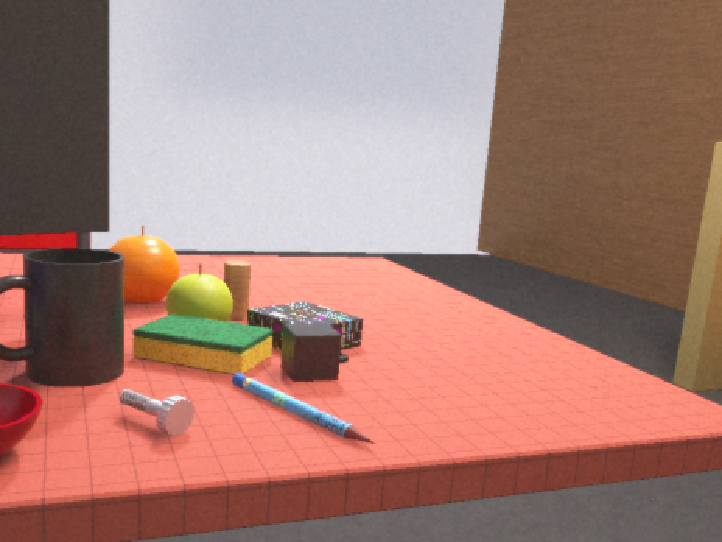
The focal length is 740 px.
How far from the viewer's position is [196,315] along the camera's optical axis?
0.65 meters

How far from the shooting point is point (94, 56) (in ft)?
2.18

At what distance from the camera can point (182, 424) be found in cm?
45.4

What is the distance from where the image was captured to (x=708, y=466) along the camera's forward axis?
535mm

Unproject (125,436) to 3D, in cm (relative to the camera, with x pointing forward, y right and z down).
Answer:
(44.5, -14.4, 10.1)

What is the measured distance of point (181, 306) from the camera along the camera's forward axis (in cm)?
65.0

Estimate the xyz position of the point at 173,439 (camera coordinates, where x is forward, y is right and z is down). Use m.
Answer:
(0.446, -0.115, 0.103)

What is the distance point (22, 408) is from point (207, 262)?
63.0 centimetres

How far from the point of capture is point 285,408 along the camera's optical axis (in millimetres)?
507

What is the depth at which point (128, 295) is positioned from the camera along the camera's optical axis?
755 millimetres

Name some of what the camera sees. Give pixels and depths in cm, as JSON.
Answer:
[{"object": "sponge", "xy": [203, 343], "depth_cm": 57.6}, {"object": "mug", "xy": [64, 316], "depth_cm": 51.0}, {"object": "pen", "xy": [299, 408], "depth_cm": 49.6}]

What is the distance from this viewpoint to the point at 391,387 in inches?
22.70
